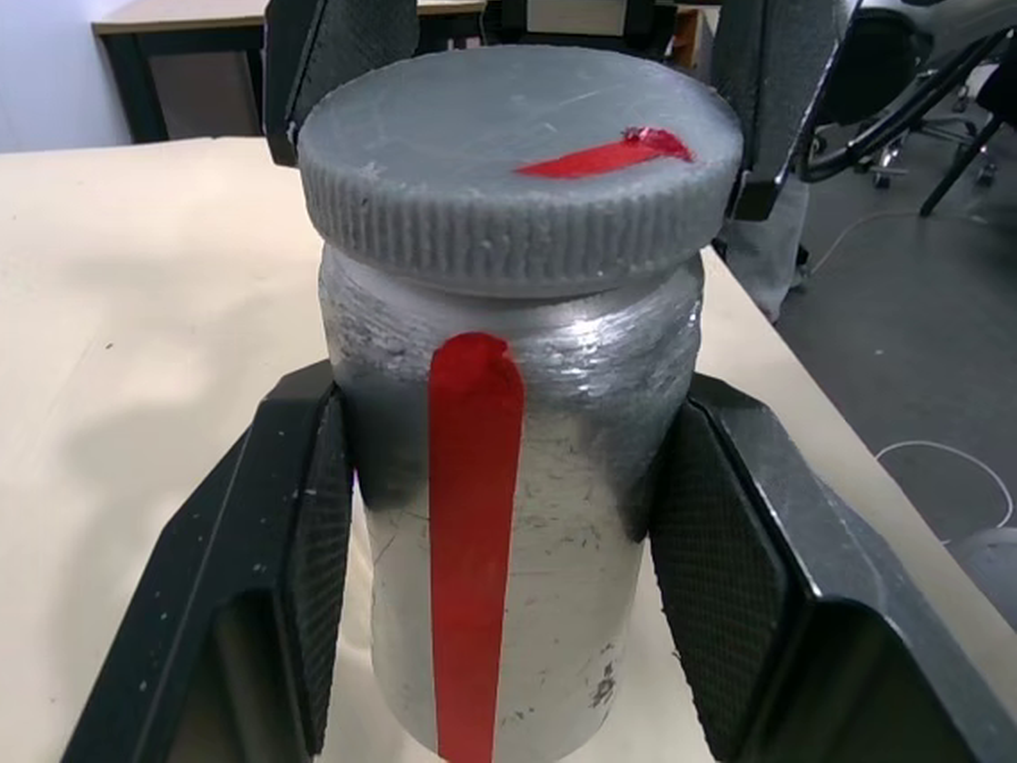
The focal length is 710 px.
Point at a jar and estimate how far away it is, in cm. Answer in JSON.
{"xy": [499, 495], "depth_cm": 7.5}
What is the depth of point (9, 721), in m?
0.23
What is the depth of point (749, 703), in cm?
6.3
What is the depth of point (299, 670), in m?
0.07
